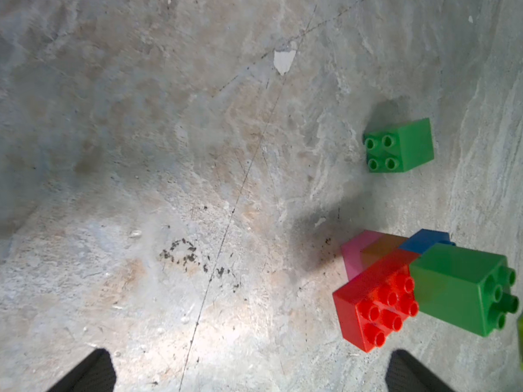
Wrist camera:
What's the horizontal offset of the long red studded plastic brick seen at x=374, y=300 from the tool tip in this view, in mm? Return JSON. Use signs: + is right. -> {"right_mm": 73}
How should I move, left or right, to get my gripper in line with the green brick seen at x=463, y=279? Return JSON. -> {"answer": "right"}
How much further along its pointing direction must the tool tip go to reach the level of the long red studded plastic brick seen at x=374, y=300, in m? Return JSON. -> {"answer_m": 0.064}
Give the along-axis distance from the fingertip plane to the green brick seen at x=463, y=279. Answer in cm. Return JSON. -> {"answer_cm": 5.8}
